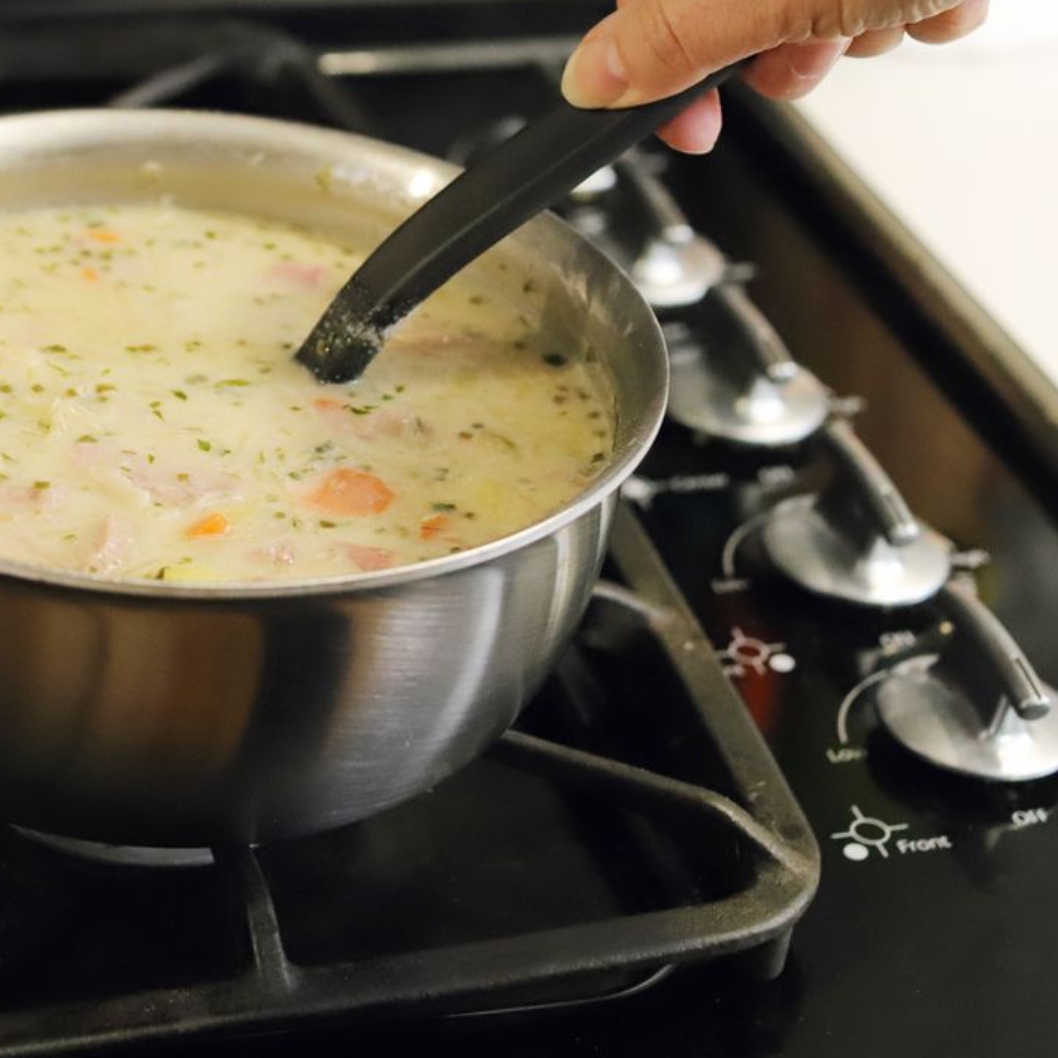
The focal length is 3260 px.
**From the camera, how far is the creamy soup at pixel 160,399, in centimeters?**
71.7 cm.

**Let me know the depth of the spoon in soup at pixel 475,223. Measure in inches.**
27.1 in.

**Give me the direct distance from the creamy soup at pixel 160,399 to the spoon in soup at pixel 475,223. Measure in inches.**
3.2 in.

